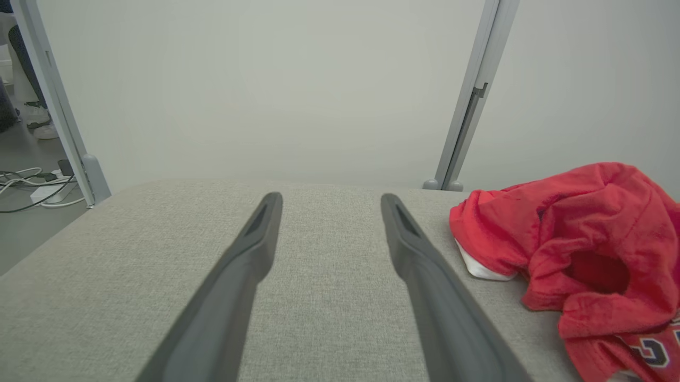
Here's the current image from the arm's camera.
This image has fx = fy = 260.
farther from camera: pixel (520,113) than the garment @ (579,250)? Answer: Yep
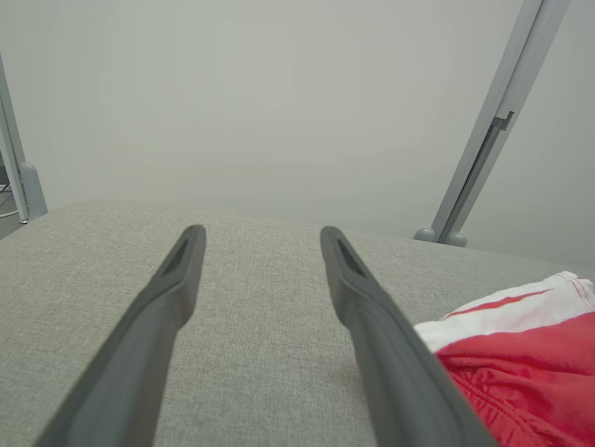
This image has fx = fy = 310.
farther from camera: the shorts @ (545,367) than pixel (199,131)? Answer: Nope
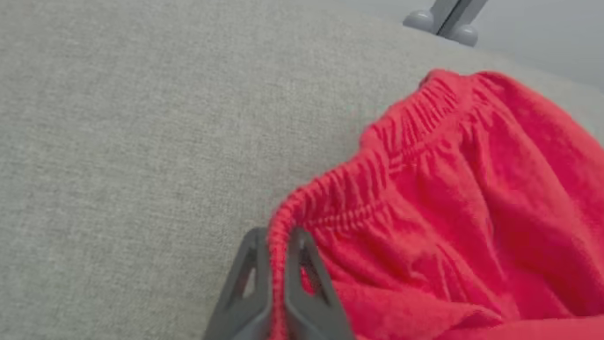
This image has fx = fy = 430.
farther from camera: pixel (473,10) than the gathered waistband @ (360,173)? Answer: Yep
